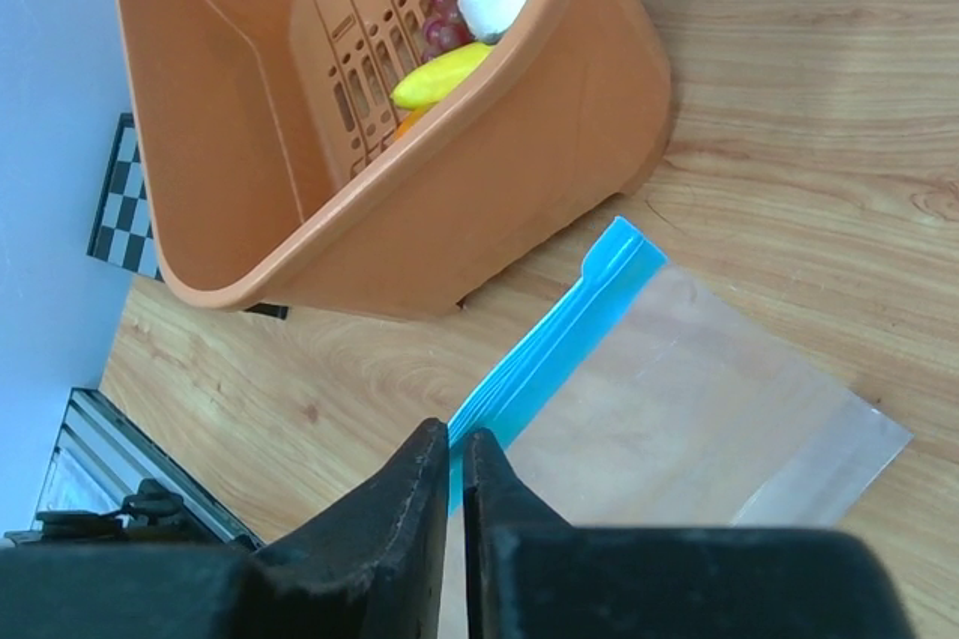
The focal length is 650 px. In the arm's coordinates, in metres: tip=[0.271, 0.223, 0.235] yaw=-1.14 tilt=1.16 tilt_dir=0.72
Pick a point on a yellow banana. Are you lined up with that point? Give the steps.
Yellow banana: pixel (423, 81)
Going straight down, the gripper lands at: (715, 461)
Error right in the image: about -0.133 m
Error up in the image: about 0.224 m
Image right, in the arm's axes = (cos(yaw), sin(yaw)) = (cos(-1.14), sin(-1.14)) = (0.418, -0.909)
Image up, in the arm's axes = (-sin(yaw), cos(yaw)) = (0.909, 0.418)
Move = error right * image right + error up * image up = -0.133 * (0.418, -0.909) + 0.224 * (0.909, 0.418) = (0.148, 0.215) m
Goal = tip + move = (0.271, 0.223) + (0.148, 0.215) = (0.419, 0.438) m
Distance to move = sqrt(0.148^2 + 0.215^2) = 0.261 m
Lined up (within 0.02 m)? 0.261 >= 0.02, so no
